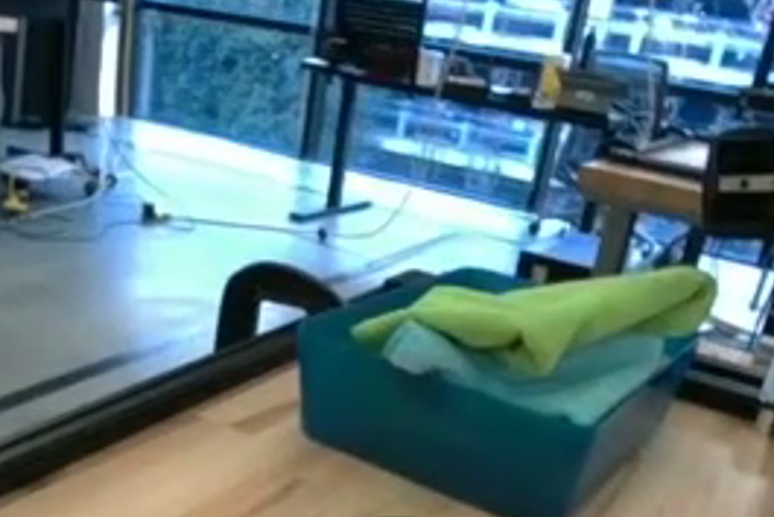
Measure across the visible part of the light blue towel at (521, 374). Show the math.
Physical size: about 14.8 cm
Edges: (394, 367), (642, 382)
Size in pixels = sqrt((642 - 394)^2 + (382 - 367)^2) = 248 px
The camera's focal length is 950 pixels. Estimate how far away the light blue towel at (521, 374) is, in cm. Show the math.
Depth = focal length * physical size / size in pixels = 950 * 14.8 / 248 = 56.7 cm
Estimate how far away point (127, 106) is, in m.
4.88
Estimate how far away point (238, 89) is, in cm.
461.0
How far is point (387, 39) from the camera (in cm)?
387.7
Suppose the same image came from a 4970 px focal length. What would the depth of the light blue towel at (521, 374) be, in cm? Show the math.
Depth = focal length * physical size / size in pixels = 4970 * 14.8 / 248 = 296.6 cm
